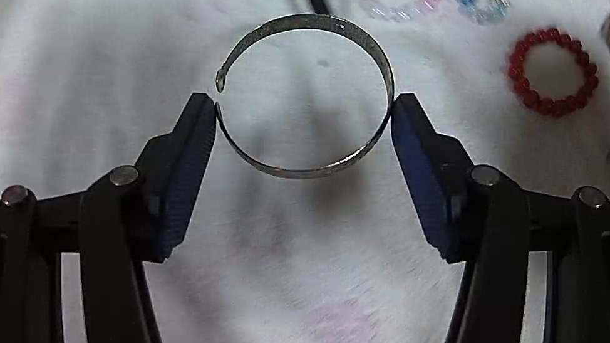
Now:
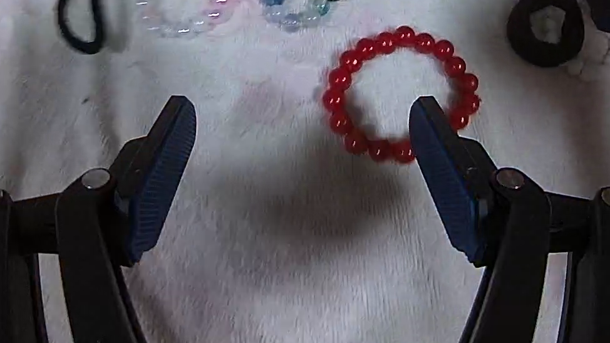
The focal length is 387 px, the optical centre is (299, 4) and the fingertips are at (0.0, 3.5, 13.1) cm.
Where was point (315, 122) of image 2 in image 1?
[505, 87]
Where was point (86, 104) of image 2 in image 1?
[321, 67]
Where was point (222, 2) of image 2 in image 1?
out of view
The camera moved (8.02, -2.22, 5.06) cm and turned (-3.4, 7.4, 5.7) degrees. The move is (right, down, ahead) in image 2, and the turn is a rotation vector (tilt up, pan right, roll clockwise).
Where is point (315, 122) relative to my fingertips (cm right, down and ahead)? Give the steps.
Same point in image 1: (505, 87)
Lens distortion: too large to triangulate
Depth ≈ 14.4 cm
Right of the camera = (x − centre x) × depth ÷ focal length = (315 − 299) × 14.4 ÷ 387 = 0.6 cm
Down from the camera = (y − centre y) × depth ÷ focal length = (122 − 4) × 14.4 ÷ 387 = 4.4 cm
Offset = (right, down, depth) − fingertips = (0.6, 4.4, 14.4) − (0.0, 3.5, 13.1) = (0.6, 0.9, 1.3) cm
Is that point where the fingertips would close? maybe
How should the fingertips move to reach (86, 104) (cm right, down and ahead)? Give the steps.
Same point in image 1: (321, 67)
Lens distortion: too large to triangulate
Depth ≈ 14.0 cm
Right of the camera ≈ -8.9 cm
Down from the camera ≈ 4.1 cm
Offset = (right, down, depth) − fingertips = (-8.9, 4.1, 14.0) − (0.0, 3.5, 13.1) = (-8.9, 0.6, 0.9) cm
Is that point where the fingertips would close? no
